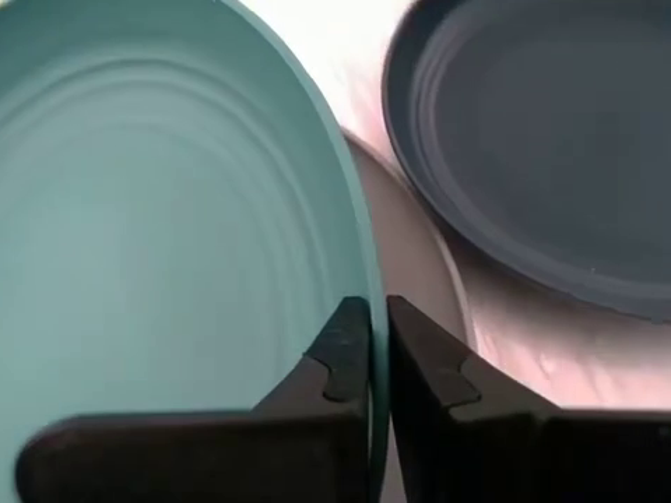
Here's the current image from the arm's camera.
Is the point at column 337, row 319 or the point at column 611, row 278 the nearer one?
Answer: The point at column 337, row 319 is nearer the lens.
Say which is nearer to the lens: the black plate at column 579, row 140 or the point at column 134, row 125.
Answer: The point at column 134, row 125 is nearer the lens.
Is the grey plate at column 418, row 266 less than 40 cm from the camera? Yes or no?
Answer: Yes.
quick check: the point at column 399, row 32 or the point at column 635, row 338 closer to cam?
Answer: The point at column 635, row 338, it seems.
